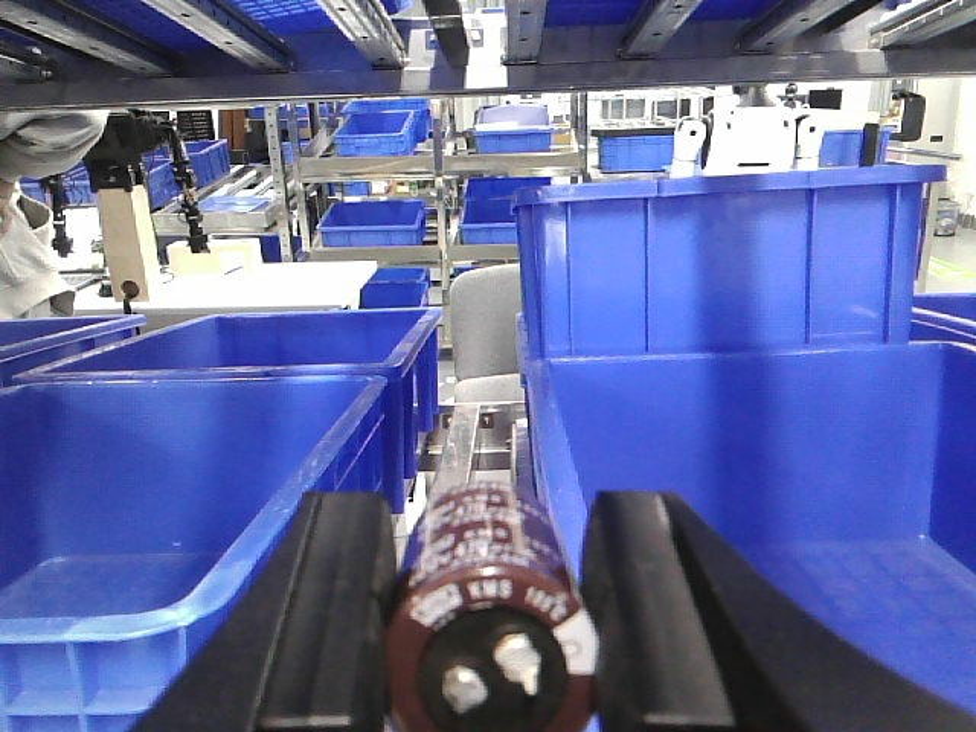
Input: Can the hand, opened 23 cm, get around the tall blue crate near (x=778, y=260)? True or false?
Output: True
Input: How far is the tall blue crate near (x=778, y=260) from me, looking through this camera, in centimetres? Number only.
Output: 61.7
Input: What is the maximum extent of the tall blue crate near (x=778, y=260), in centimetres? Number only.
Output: 31.8
